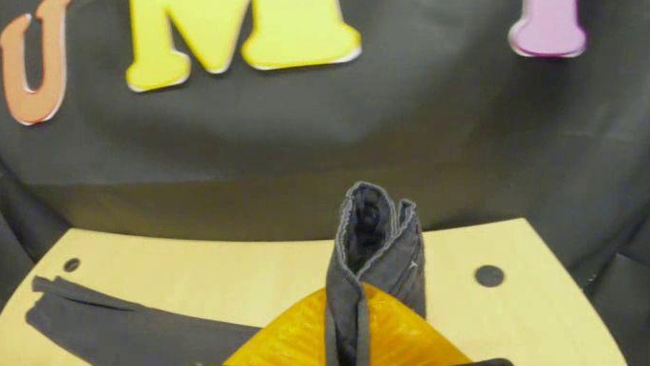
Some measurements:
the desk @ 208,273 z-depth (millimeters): 494
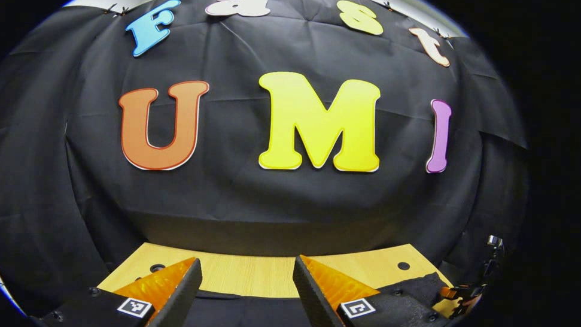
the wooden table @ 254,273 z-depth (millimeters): 518
